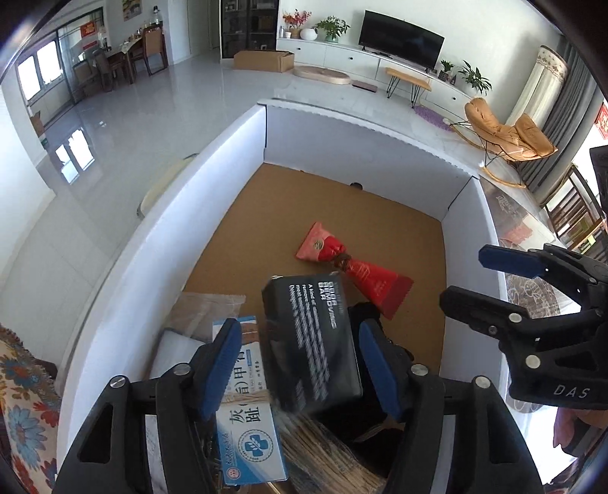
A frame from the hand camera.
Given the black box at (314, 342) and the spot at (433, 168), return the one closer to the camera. the black box at (314, 342)
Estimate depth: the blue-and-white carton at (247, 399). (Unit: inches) ~5.3 inches
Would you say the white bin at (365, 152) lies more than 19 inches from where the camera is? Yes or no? no
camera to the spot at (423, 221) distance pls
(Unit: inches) ~11.3 inches
